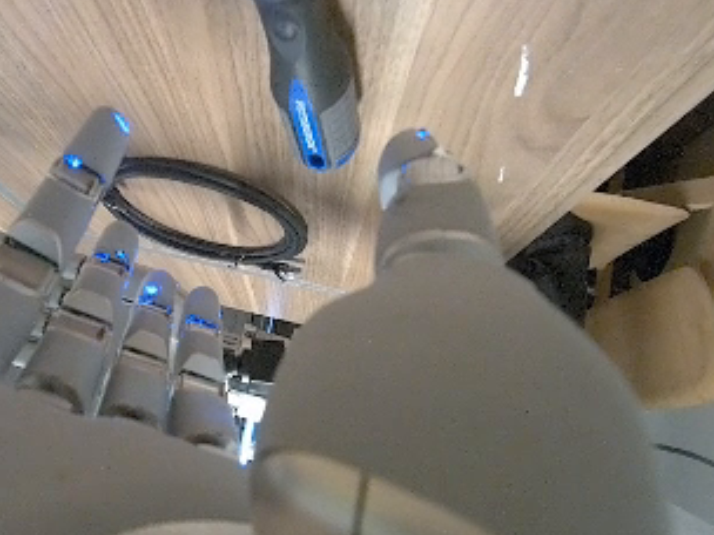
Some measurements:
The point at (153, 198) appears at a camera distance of 16.1 in.
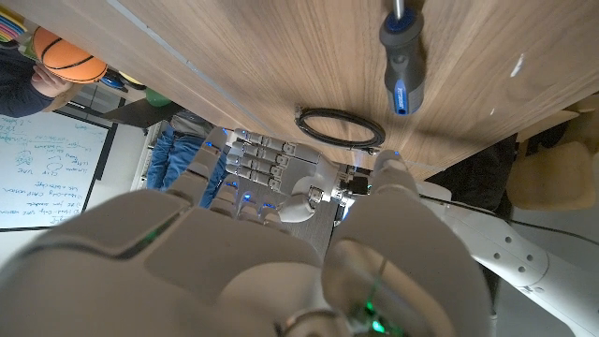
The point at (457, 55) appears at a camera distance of 6.9 in.
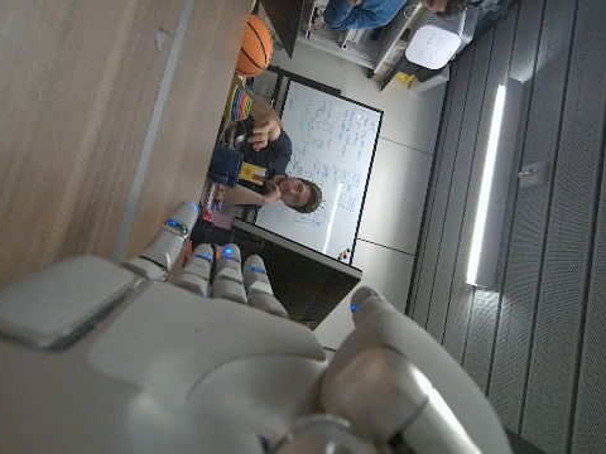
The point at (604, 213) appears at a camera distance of 49.0 in.
